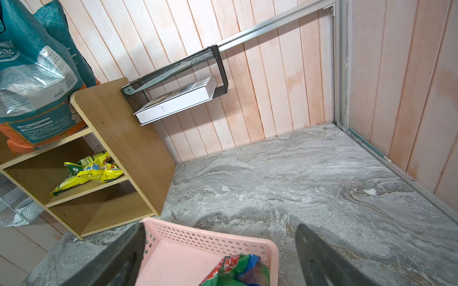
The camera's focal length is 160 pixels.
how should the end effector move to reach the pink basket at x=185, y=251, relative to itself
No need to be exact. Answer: 9 centimeters to the left, 31 centimeters down, 17 centimeters forward.
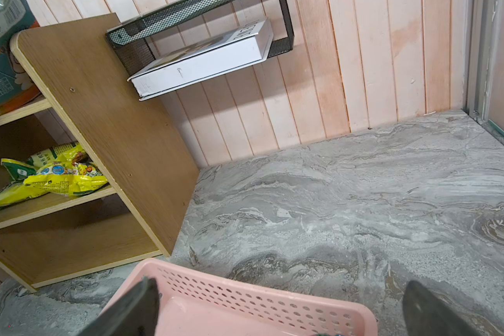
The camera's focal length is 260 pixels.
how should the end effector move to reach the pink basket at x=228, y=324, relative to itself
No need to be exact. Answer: 7 centimeters to the left, 28 centimeters down, 16 centimeters forward.
